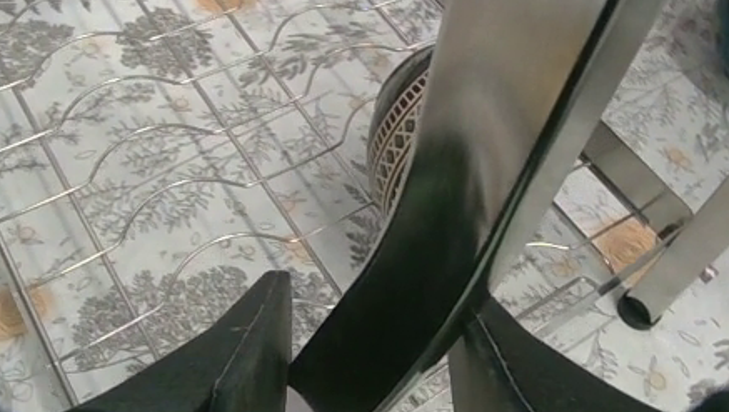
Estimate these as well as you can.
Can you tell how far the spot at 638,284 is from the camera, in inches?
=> 15.1 inches.
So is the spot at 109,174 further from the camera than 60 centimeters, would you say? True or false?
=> False.
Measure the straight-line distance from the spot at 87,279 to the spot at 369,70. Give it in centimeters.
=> Best guess: 21.6 centimeters.
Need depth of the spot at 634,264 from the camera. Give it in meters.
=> It's roughly 0.405 meters from the lens.
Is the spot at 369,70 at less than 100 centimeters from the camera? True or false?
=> True.
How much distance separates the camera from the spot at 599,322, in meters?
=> Approximately 0.388 meters.
